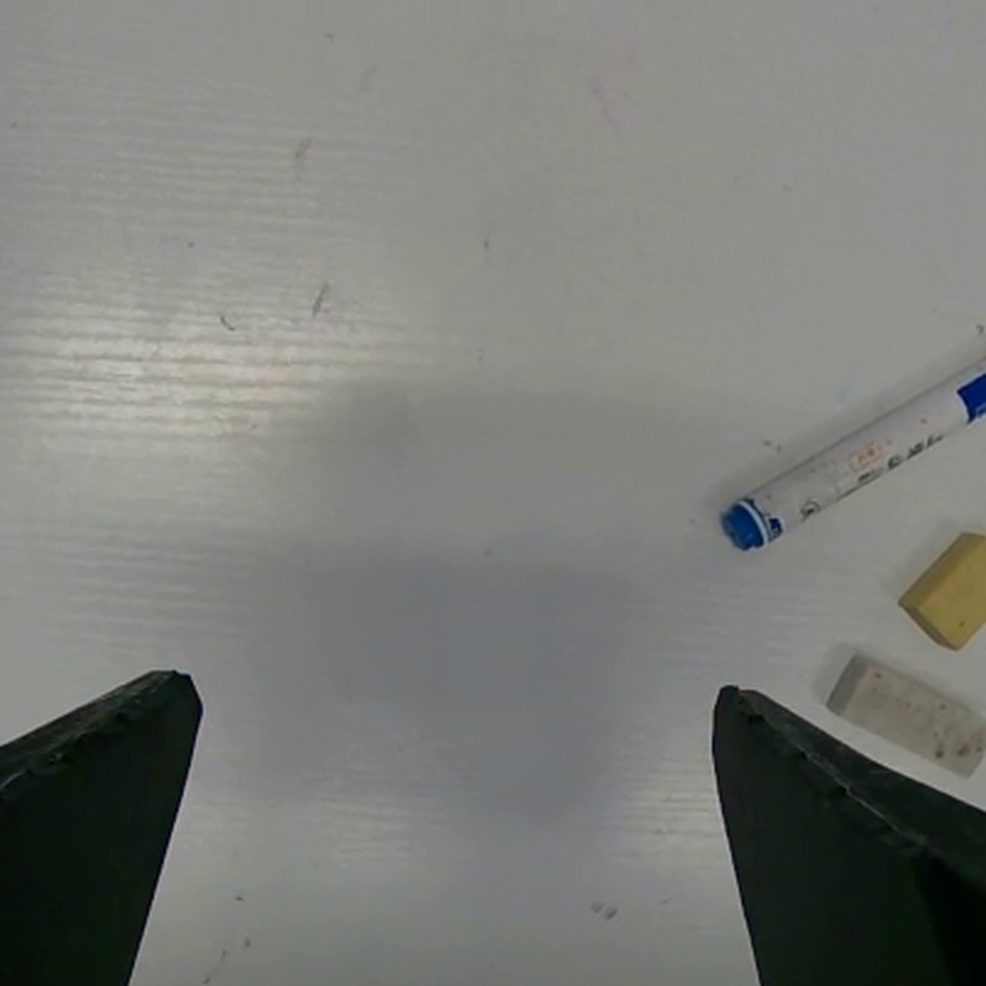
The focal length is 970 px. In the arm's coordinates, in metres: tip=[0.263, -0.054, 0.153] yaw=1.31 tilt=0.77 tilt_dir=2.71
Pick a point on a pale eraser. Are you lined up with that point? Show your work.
Pale eraser: pixel (911, 710)
Where the gripper would land, going straight down: (390, 592)
Error right in the image ~ 0.167 m
Error up in the image ~ -0.039 m
Image right, in the arm's axes = (cos(yaw), sin(yaw)) = (cos(1.31), sin(1.31)) = (0.258, 0.966)
Image up, in the arm's axes = (-sin(yaw), cos(yaw)) = (-0.966, 0.258)
Move = error right * image right + error up * image up = 0.167 * (0.258, 0.966) + (-0.039) * (-0.966, 0.258) = (0.081, 0.151) m
Target = tip + move = (0.263, -0.054) + (0.081, 0.151) = (0.344, 0.097) m
Length of the move = sqrt(0.081**2 + 0.151**2) = 0.171 m
Lined up (within 0.02 m)? 0.171 >= 0.02, so no
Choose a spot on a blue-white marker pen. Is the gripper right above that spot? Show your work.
Blue-white marker pen: pixel (930, 424)
Where the gripper would land, going straight down: (390, 592)
Error right in the image ~ 0.163 m
Error up in the image ~ 0.052 m
Image right, in the arm's axes = (cos(yaw), sin(yaw)) = (cos(1.31), sin(1.31)) = (0.258, 0.966)
Image up, in the arm's axes = (-sin(yaw), cos(yaw)) = (-0.966, 0.258)
Move = error right * image right + error up * image up = 0.163 * (0.258, 0.966) + 0.052 * (-0.966, 0.258) = (-0.008, 0.171) m
Target = tip + move = (0.263, -0.054) + (-0.008, 0.171) = (0.255, 0.117) m
Length of the move = sqrt((-0.008)**2 + 0.171**2) = 0.171 m
Lined up (within 0.02 m)? 0.171 >= 0.02, so no
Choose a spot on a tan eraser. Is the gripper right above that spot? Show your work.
Tan eraser: pixel (965, 588)
Where the gripper would land, going straight down: (390, 592)
Error right in the image ~ 0.181 m
Error up in the image ~ 0.001 m
Image right, in the arm's axes = (cos(yaw), sin(yaw)) = (cos(1.31), sin(1.31)) = (0.258, 0.966)
Image up, in the arm's axes = (-sin(yaw), cos(yaw)) = (-0.966, 0.258)
Move = error right * image right + error up * image up = 0.181 * (0.258, 0.966) + 0.001 * (-0.966, 0.258) = (0.046, 0.175) m
Target = tip + move = (0.263, -0.054) + (0.046, 0.175) = (0.309, 0.121) m
Length of the move = sqrt(0.046**2 + 0.175**2) = 0.181 m
Lined up (within 0.02 m)? 0.181 >= 0.02, so no
